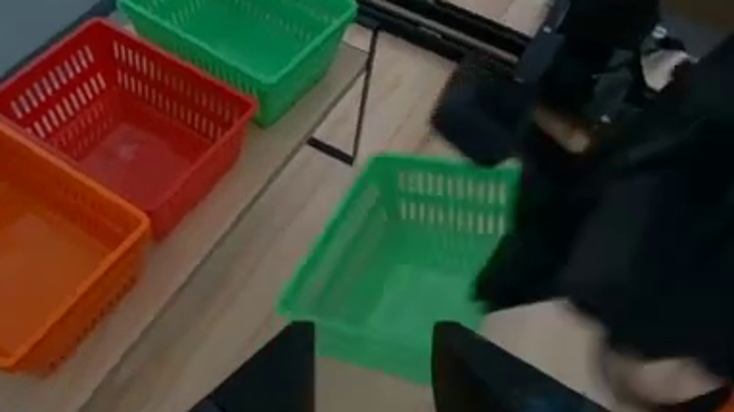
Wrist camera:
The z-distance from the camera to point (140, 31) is 47cm.
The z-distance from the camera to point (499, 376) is 8cm.
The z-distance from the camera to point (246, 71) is 43cm.
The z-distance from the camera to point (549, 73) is 73cm.
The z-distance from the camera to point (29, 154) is 38cm.
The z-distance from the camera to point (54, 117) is 44cm.
